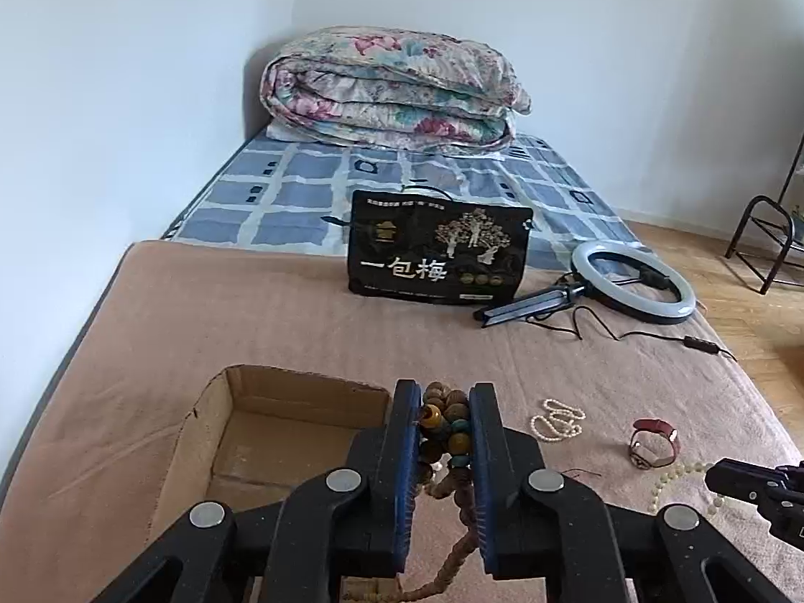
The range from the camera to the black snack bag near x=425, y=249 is 580 mm.
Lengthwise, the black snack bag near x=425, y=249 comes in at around 237 mm.
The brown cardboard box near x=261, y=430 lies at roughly 386 mm from the camera.
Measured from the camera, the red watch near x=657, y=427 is 418 mm away.
